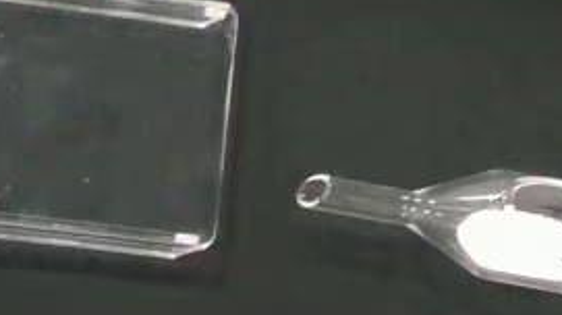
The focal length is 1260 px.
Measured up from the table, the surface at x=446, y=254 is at 0 mm.
